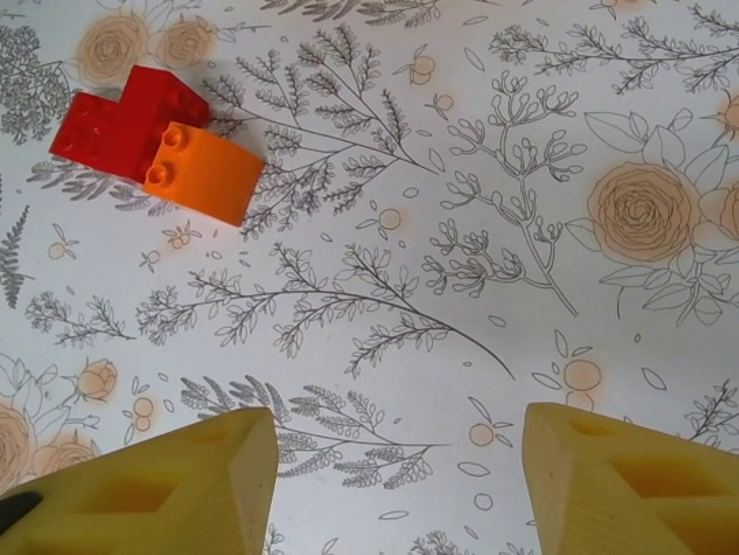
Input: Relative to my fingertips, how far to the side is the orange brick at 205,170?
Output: Left 7.6 centimeters
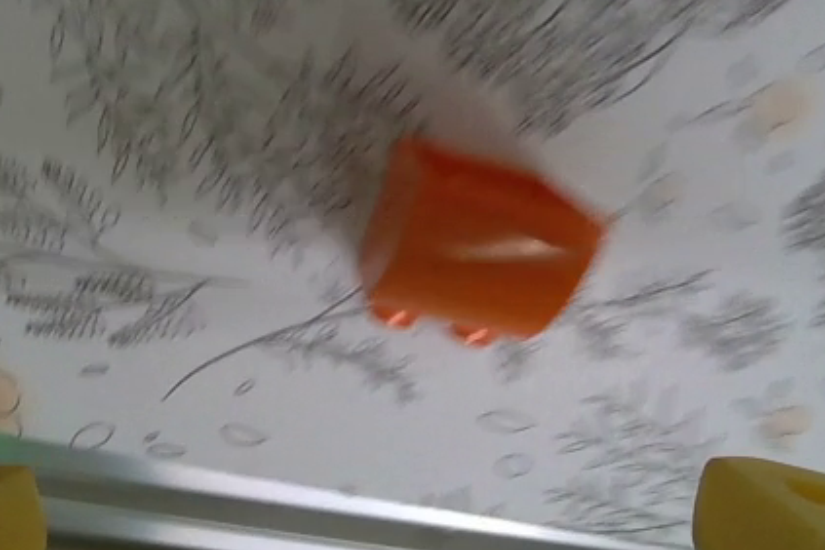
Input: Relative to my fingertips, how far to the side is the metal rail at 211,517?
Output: Left 3.3 centimeters
